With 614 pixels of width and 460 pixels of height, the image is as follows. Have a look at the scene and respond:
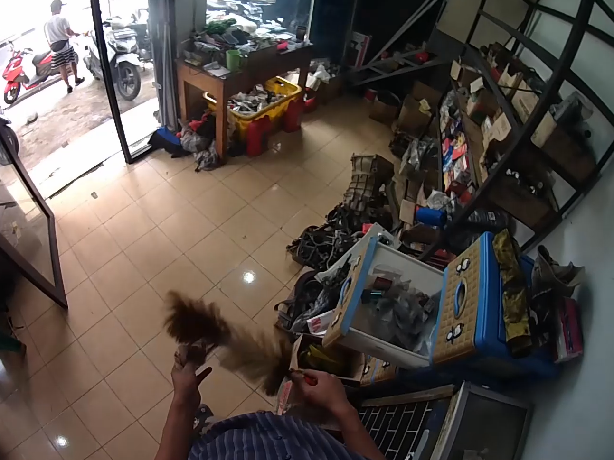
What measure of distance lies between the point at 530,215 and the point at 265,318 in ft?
4.864

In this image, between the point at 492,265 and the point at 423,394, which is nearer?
the point at 492,265

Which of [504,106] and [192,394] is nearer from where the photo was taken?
[192,394]

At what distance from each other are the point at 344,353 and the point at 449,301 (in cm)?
74.2

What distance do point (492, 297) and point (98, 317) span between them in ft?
6.465

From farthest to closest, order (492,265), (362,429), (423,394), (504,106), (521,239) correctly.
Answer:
(521,239) → (504,106) → (423,394) → (492,265) → (362,429)

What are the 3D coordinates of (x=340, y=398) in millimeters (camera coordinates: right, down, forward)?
(79, 344, 523)

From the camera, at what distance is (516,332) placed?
60.0 cm

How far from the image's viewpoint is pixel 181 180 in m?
2.249

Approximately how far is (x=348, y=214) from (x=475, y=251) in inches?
53.49

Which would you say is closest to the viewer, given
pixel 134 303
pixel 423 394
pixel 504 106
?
pixel 423 394

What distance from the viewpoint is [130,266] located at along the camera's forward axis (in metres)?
1.687

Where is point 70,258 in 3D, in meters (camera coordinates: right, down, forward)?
(-1.691, 0.237, 1.597)

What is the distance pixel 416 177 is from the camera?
257.5 cm

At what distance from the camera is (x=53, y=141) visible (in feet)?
8.230

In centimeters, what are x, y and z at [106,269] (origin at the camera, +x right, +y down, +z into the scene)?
(-134.3, 29.6, 162.4)

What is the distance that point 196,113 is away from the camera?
2360 millimetres

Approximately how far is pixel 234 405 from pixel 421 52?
443.6cm

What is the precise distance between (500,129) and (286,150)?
6.673 feet

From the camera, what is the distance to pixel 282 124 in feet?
8.872

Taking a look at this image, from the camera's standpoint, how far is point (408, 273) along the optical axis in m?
1.154

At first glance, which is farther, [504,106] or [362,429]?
[504,106]

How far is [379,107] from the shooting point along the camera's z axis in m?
3.425
